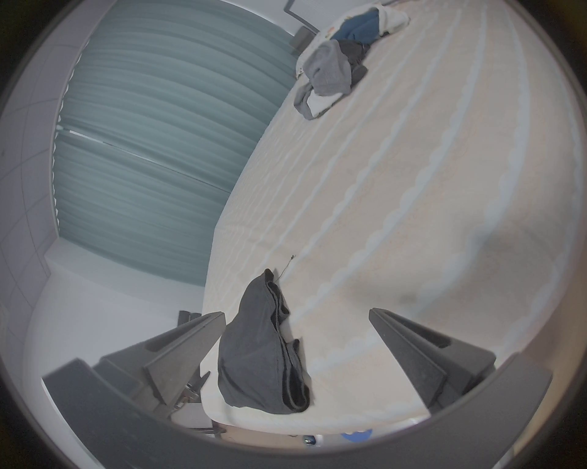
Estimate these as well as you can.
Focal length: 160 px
Checking point x=276, y=203 against point x=210, y=223, the farther from the camera turns out to be point x=210, y=223.
A straight line from point x=276, y=203 to point x=274, y=354 would be 12.7 inches long.
The direct distance between point x=210, y=223 and point x=333, y=183 works out to 71.6 inches.
The range from the camera to point x=333, y=183 is 9.5 inches.
